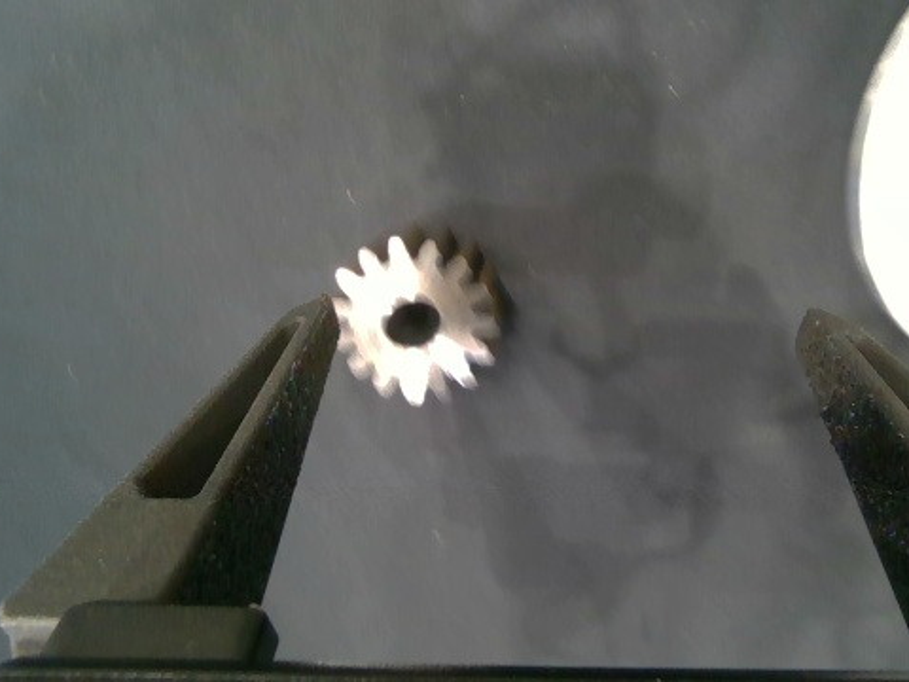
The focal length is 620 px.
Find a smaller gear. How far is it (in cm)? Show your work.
Location: (415, 317)
Edges: (416, 232), (416, 404)
Span in pixels = 404 - 232 = 172 px
Real span ≈ 4.9 cm
Depth = focal length · real span / span in pixels = 620 · 4.9 / 172 = 17.7 cm
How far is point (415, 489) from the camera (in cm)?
20.5
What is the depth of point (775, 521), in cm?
20.8
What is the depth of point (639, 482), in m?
0.203
